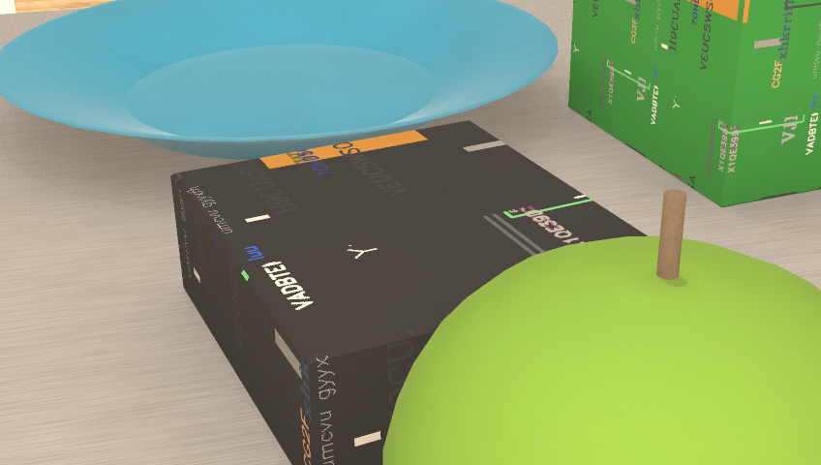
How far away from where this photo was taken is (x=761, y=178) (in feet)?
0.96

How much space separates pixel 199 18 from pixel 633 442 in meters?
0.35

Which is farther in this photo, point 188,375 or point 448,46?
point 448,46

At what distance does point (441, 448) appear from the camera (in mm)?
124

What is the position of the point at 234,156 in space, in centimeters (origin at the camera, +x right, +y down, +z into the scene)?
(-5.1, -2.2, 32.7)

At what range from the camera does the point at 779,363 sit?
4.62 inches

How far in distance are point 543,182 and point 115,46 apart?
218mm

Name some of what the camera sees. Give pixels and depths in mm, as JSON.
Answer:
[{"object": "plate", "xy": [271, 69], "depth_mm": 396}]

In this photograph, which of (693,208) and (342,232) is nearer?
(342,232)

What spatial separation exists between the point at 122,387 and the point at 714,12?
6.70 inches

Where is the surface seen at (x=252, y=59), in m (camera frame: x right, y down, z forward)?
(-0.058, -0.063, 0.407)

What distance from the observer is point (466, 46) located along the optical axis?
39.6cm

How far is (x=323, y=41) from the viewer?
425 millimetres

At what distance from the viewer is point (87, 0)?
1.76 m

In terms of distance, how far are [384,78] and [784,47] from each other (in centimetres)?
14.7

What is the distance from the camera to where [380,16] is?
429mm

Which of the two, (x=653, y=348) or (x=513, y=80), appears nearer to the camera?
(x=653, y=348)

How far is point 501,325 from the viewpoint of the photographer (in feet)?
0.42
